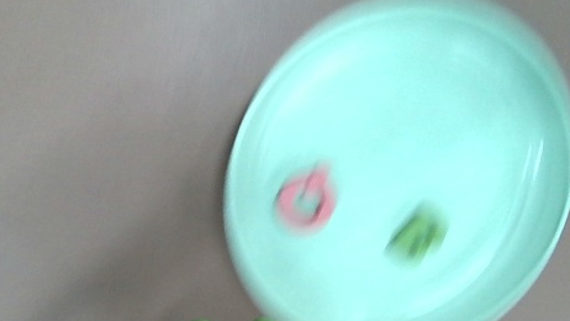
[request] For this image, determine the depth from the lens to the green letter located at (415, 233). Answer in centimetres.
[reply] 28.6 centimetres
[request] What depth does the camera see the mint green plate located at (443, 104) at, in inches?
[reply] 10.6 inches
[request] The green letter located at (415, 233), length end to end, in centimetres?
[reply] 3.5 centimetres
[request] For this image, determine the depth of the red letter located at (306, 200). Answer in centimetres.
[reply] 27.3 centimetres
